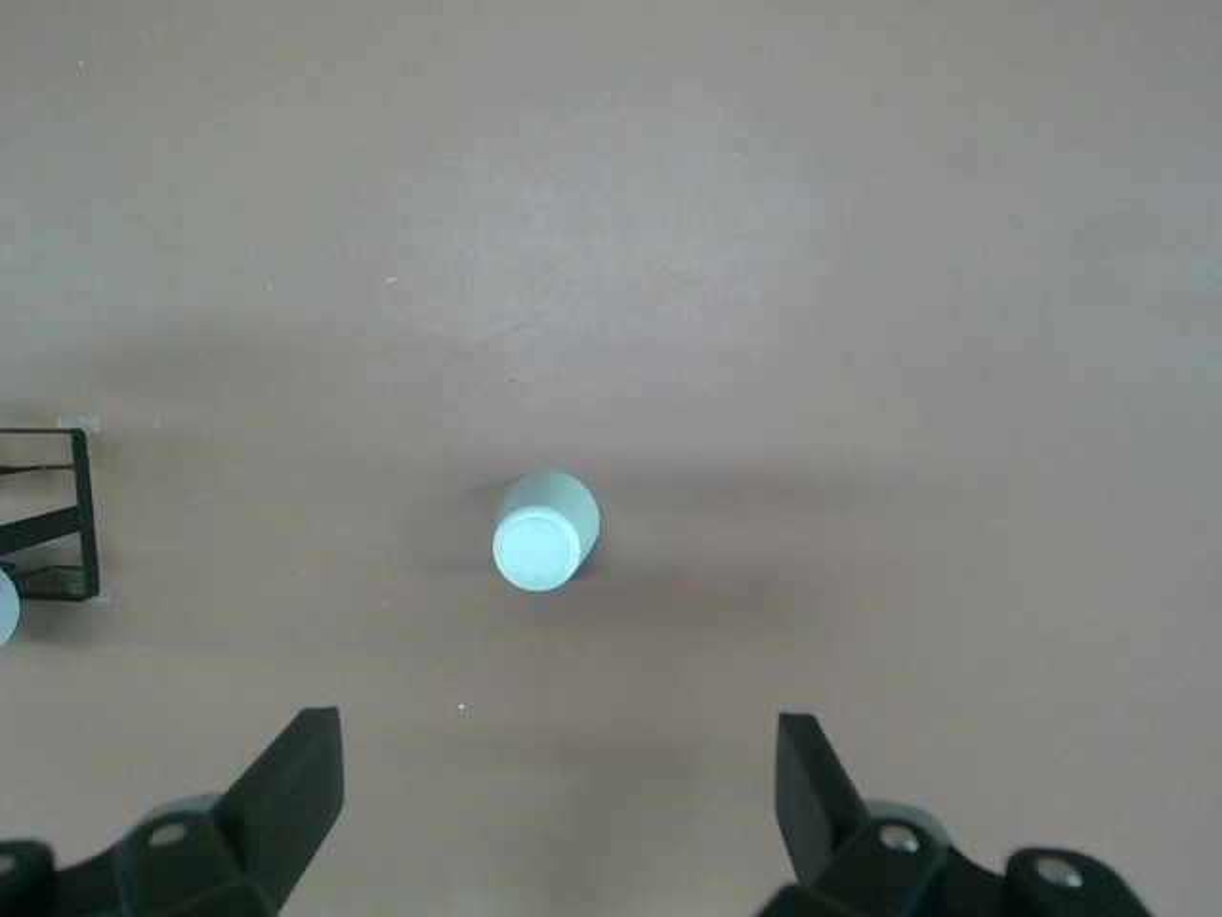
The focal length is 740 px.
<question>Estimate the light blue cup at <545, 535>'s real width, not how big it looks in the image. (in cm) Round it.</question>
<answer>6 cm.</answer>
